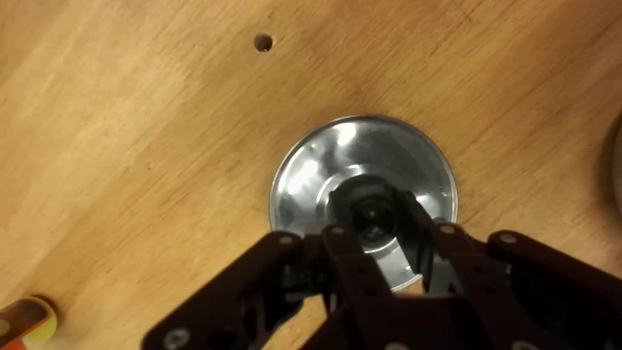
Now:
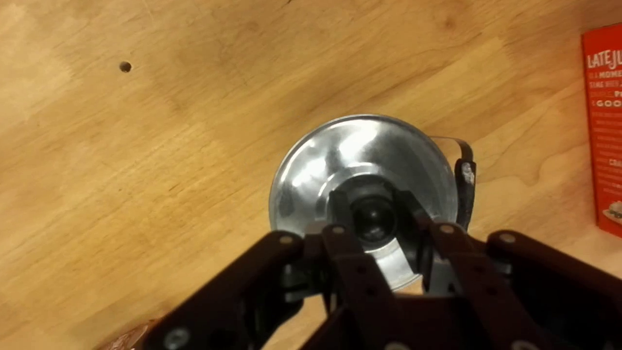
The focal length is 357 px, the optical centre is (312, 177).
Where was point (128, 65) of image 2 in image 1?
[267, 39]
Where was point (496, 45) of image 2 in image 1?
out of view
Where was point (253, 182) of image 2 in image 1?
[503, 192]
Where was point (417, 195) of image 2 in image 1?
moved
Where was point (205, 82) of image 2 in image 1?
[396, 35]
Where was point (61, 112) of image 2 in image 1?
[179, 140]
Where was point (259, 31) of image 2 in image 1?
out of view
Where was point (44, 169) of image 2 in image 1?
[167, 236]
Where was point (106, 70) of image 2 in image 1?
[236, 56]
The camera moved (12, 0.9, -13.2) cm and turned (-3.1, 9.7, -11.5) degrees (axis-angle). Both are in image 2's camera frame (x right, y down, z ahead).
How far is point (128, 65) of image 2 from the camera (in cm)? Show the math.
In image 1: (267, 39)
Lens distortion: small
With the camera's turn undone = (267, 39) rotated by (3.1, -9.7, 11.5) degrees = (235, -1)
Disparity in x = 235 - 128 = 107 px
Pixels from centre = 235 - 312 = -77 px
Depth = (focal length * move right - pixels from centre * move ahead) / disparity = (357 * 12 - (-77) * (-13.2)) / 107 = (4284 - 1016.4) / 107 = 3267.6 / 107 = 30.5 cm
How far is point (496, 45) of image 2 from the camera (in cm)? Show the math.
In image 1: out of view, so can't triangulate
Depth by eye: about 32.5 cm
